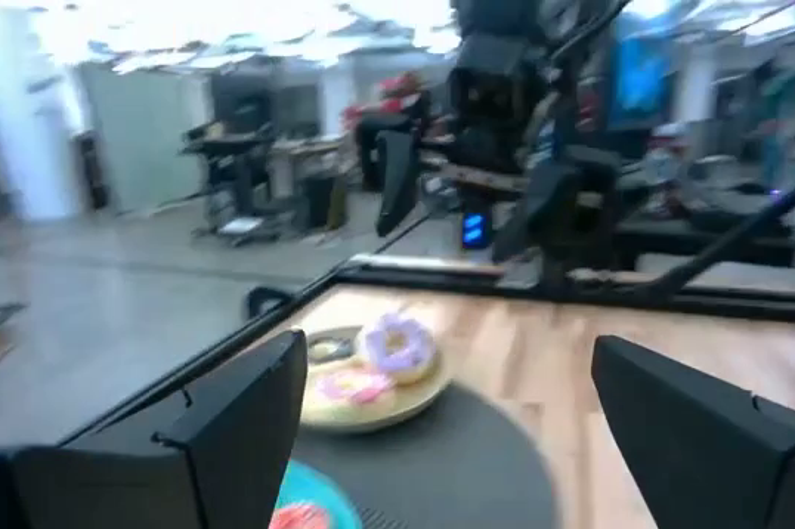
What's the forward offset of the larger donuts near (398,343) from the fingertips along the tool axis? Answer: about 13.7 inches
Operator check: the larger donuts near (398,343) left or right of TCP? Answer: left
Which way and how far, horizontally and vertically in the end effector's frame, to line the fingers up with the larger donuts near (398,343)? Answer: left 1.1 inches, down 7.4 inches
